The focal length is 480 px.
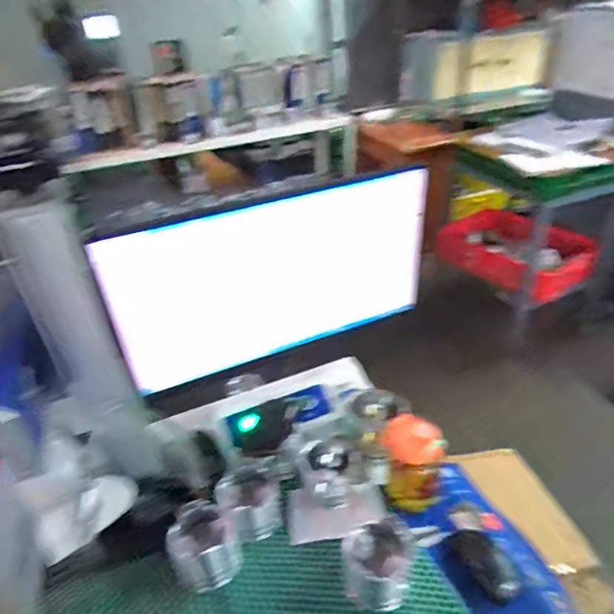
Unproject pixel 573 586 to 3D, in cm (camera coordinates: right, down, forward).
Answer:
(81.6, 85.7, 145.7)

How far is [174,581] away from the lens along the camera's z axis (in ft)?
2.317

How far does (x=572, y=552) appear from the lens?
4.884 feet

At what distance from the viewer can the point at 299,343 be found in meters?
0.814

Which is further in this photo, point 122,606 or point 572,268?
point 572,268

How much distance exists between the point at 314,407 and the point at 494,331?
1557 millimetres

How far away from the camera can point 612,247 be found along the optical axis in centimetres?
226.5

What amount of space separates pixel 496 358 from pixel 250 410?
1.655m

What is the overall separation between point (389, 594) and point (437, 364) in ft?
5.614

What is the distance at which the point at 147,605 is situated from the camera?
0.692 metres

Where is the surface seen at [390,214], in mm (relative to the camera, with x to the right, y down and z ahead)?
(133, -147, 759)

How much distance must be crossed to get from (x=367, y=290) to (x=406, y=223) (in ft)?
0.430

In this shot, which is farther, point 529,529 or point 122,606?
point 529,529

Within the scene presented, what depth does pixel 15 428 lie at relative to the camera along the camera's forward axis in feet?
1.663

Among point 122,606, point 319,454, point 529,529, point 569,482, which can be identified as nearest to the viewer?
point 122,606

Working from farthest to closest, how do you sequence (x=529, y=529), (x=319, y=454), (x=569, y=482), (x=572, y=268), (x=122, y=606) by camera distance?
(x=572, y=268) > (x=569, y=482) > (x=529, y=529) > (x=319, y=454) > (x=122, y=606)

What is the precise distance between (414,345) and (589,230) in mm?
941

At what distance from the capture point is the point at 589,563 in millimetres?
1465

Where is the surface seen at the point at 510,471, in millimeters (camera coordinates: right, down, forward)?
(712, 574, 1663)

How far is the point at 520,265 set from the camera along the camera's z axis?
225.1 cm

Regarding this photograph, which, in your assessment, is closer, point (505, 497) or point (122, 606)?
point (122, 606)

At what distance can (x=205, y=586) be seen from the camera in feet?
2.313

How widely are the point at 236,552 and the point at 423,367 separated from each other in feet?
5.555
